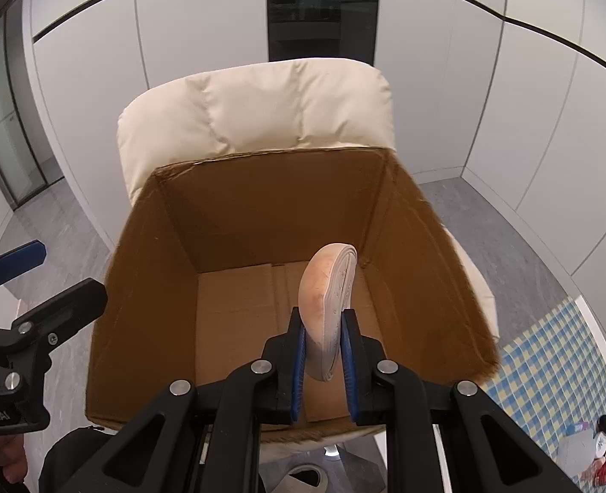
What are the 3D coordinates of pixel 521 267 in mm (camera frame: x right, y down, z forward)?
(1016, 98, 915)

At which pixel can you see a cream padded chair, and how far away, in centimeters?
[254,107], 40.9 centimeters

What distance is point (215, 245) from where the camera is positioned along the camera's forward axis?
38.3 cm

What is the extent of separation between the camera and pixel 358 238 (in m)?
0.416

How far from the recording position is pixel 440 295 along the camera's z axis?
22.4 cm

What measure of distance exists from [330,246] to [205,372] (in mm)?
312

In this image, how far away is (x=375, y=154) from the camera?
299 mm

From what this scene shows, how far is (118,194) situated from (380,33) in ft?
3.558

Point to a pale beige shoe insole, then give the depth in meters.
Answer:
(324, 295), 0.101 meters

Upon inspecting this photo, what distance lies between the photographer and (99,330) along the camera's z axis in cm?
15.0

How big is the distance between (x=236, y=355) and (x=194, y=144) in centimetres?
34.3

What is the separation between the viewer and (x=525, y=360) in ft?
0.874

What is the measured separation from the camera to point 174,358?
0.277 metres

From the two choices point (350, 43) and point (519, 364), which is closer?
point (519, 364)

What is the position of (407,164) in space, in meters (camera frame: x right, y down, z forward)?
(0.506, -0.407, 1.176)

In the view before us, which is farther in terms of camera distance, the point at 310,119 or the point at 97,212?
the point at 97,212

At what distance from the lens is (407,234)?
0.938 feet

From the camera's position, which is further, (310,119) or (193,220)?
(310,119)

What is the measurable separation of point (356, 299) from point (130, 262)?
322 millimetres

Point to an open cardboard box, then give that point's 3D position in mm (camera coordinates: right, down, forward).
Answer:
(147, 287), at (-169, 43, 246)
